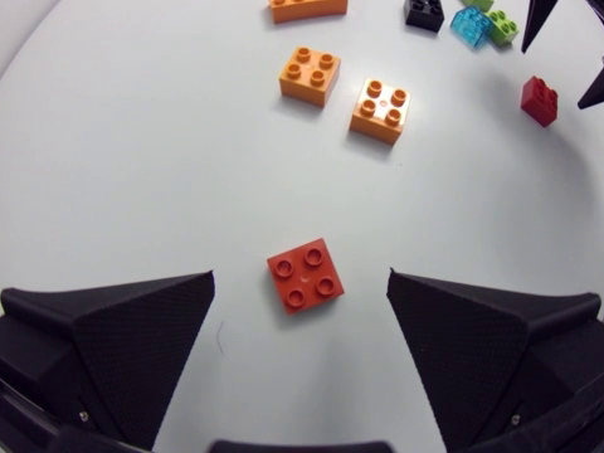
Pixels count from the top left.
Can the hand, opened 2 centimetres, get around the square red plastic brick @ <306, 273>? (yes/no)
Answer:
No
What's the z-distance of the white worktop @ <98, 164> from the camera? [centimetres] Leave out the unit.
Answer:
18.2
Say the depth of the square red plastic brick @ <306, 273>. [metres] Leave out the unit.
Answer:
0.142
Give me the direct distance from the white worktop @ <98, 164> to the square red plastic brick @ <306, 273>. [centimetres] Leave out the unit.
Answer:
17.8
